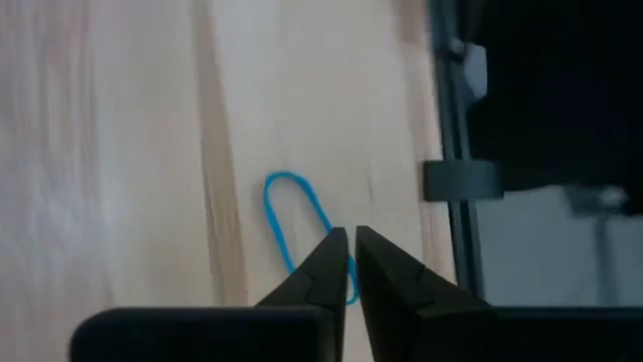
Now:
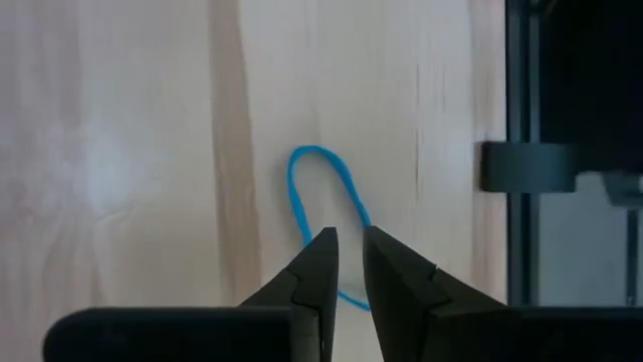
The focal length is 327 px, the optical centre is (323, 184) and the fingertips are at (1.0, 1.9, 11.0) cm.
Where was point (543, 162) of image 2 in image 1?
[475, 174]
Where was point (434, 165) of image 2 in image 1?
[385, 182]
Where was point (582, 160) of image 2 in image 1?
[509, 172]
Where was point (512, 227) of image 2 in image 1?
[456, 231]
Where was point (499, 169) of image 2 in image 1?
[439, 182]
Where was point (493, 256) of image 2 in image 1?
[442, 257]
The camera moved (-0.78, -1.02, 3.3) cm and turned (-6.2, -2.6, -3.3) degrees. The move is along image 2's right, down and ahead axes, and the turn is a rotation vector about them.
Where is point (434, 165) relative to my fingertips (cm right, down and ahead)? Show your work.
In image 1: (385, 182)
Lens distortion: small
With the camera's turn undone = (385, 182) rotated by (6.2, 2.6, 3.3) degrees = (402, 150)
Shift in x = 402 − 434 = -32 px
Pixels from centre = 402 − 323 = 79 px
Depth = (focal length × move right − pixels from centre × move ahead) / shift = (327 × (-0.78) − 79 × 3.3) / (-32) = (-255.06 − 260.7) / (-32) = -515.76 / (-32) = 16.1 cm
Right of the camera = (x − centre x) × depth / focal length = (434 − 323) × 16.1 / 327 = 5.5 cm
Down from the camera = (y − centre y) × depth / focal length = (165 − 184) × 16.1 / 327 = -0.9 cm
From the fingertips = (right, down, depth) − fingertips = (5.5, -0.9, 16.1) − (1.0, 1.9, 11.0) = (4.5, -2.8, 5.1) cm
Between the fingers? no
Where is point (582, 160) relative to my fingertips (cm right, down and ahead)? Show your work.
In image 1: (509, 172)
Lens distortion: small
With the camera's turn undone = (509, 172) rotated by (6.2, 2.6, 3.3) degrees = (532, 147)
Shift in x = 532 − 582 = -50 px
Pixels from centre = 532 − 323 = 209 px
Depth = (focal length × move right − pixels from centre × move ahead) / shift = (327 × (-0.78) − 209 × 3.3) / (-50) = (-255.06 − 689.7) / (-50) = -944.76 / (-50) = 18.9 cm
Right of the camera ≈ 15.2 cm
Down from the camera ≈ -1.4 cm
From the fingertips = (right, down, depth) − fingertips = (15.2, -1.4, 18.9) − (1.0, 1.9, 11.0) = (14.2, -3.3, 7.9) cm
Between the fingers? no
